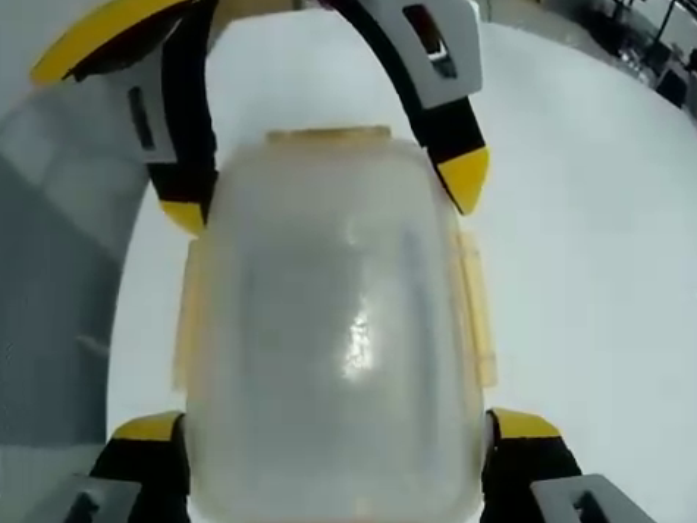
### Say the depth of point (175,234). Report lengths in millimetres. Roughly is fine.
203

### Say the depth of point (281,124). Report lengths in millimetres. Roughly is fine.
247

### Say the depth of point (567,293). Report lengths in millimetres. Roughly is fine.
187

